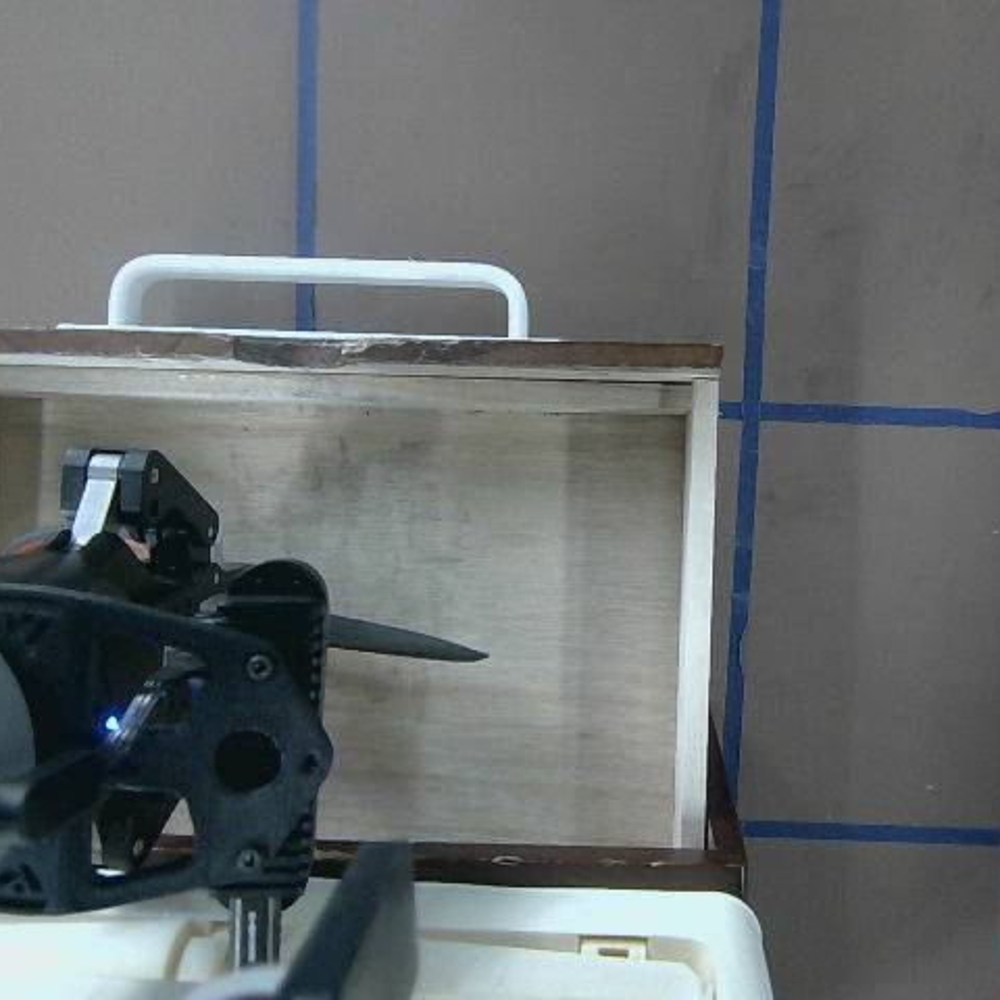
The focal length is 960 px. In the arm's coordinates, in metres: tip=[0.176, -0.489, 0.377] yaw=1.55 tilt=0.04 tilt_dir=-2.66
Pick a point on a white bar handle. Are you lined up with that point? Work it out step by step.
White bar handle: pixel (151, 269)
Going straight down, the gripper lands at: (670, 599)
Offset right in the image: about -0.205 m
Offset up in the image: about 0.141 m
Image right, in the arm's axes = (cos(yaw), sin(yaw)) = (cos(1.55), sin(1.55)) = (0.021, 1.000)
Image up, in the arm's axes = (-sin(yaw), cos(yaw)) = (-1.000, 0.021)
Move = offset right * image right + offset up * image up = -0.205 * (0.021, 1.000) + 0.141 * (-1.000, 0.021) = (-0.145, -0.202) m
Goal = tip + move = (0.176, -0.489) + (-0.145, -0.202) = (0.031, -0.691) m
Length of the move = sqrt((-0.145)^2 + (-0.202)^2) = 0.249 m
Lined up (within 0.02 m)? 0.249 >= 0.02, so no
